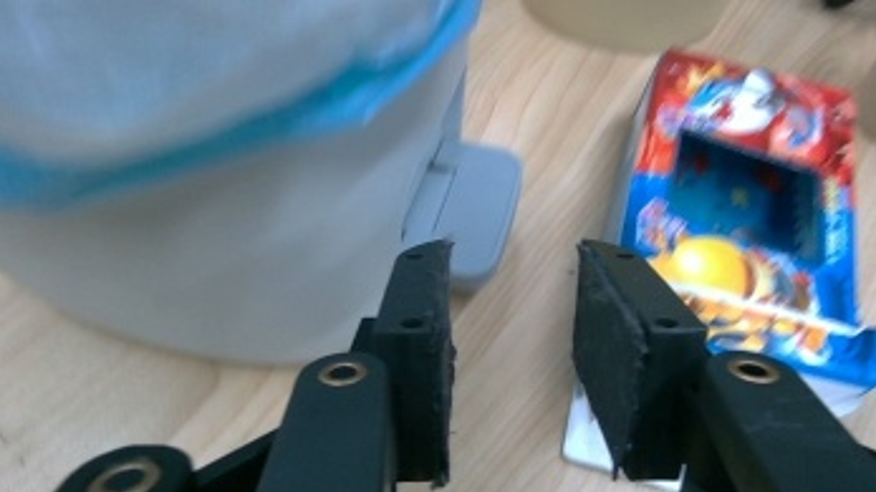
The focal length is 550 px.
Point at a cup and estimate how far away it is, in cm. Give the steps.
Position in the image: (642, 26)
Edge pixels: (549, 26), (713, 26)
Apparent size = 713 - 549 = 164 px
True size ≈ 9.8 cm
Distance = focal length · true size / apparent size = 550 · 9.8 / 164 = 32.9 cm
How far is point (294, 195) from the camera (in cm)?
13.7
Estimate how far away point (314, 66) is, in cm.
9.9
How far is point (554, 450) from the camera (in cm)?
20.3
